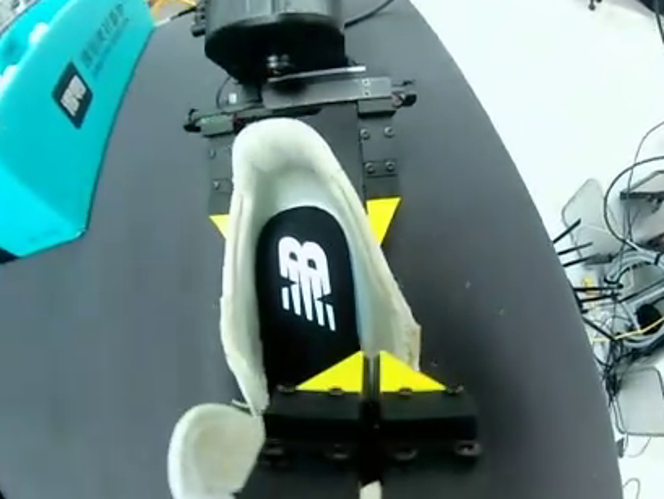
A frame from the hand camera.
What is the depth value of the insole located at (x=312, y=291)?
Answer: 198 millimeters
how far behind the spot at pixel (x=171, y=395), depth-wise, is the spot at pixel (x=508, y=57)?
Answer: 1200 millimeters
Order the spot at pixel (x=637, y=187) and the spot at pixel (x=409, y=272) by distance to the camera: which is closest?
Answer: The spot at pixel (x=409, y=272)
How far does the spot at pixel (x=523, y=451) sit from the insole located at (x=312, y=291)?
Answer: 181 millimeters
